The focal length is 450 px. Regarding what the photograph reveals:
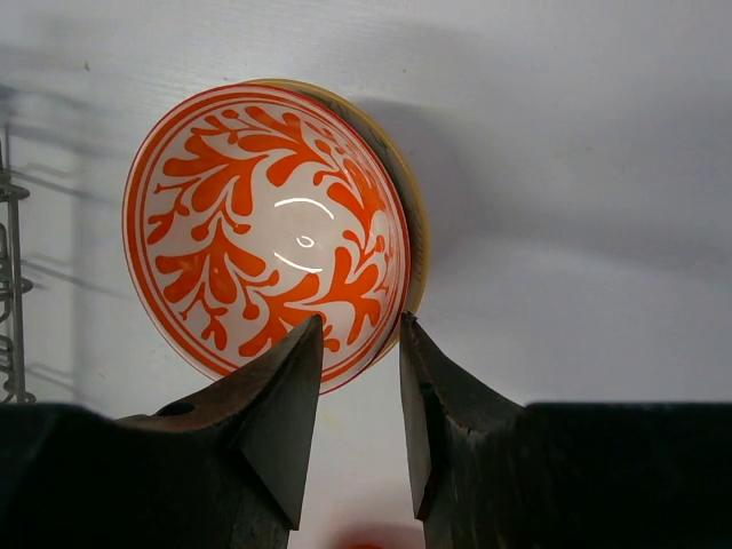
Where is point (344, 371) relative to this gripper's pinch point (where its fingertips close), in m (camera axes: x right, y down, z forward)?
(-0.006, 0.019, 0.019)

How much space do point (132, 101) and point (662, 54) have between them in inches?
10.18

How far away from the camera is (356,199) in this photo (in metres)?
0.184

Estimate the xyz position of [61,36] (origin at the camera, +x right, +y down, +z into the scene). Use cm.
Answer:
(-17.0, -12.8, 24.1)

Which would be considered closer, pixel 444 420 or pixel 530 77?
pixel 444 420

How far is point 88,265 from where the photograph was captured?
0.914 ft

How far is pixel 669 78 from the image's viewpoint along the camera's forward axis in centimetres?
18.7

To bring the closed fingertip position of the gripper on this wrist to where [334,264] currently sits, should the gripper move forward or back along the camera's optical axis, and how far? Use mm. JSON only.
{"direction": "forward", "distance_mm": 50}

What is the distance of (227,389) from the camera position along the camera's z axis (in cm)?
8.7

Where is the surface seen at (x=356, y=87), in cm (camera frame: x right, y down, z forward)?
(-0.9, -8.9, 21.6)

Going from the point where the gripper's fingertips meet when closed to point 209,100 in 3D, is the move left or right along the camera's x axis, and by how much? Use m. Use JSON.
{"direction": "left", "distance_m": 0.050}

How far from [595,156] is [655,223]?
0.137 feet

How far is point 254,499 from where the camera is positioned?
7.4 cm

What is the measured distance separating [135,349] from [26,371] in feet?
0.321

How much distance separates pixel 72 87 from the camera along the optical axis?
0.814 feet

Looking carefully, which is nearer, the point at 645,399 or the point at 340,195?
the point at 340,195

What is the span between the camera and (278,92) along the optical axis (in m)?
0.143

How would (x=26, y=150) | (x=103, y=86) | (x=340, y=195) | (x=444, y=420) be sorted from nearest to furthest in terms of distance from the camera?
(x=444, y=420) < (x=340, y=195) < (x=103, y=86) < (x=26, y=150)

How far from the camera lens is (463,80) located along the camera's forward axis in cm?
20.5

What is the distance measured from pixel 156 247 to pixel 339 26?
0.131 metres

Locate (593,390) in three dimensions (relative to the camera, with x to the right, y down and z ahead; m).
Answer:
(0.112, 0.061, 0.230)

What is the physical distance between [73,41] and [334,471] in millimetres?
288

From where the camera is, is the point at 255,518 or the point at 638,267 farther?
the point at 638,267

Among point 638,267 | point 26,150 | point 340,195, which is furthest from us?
point 26,150

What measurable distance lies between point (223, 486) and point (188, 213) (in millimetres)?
152

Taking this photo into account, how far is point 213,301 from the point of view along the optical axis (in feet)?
0.644

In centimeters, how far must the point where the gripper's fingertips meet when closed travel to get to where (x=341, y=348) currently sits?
3.2
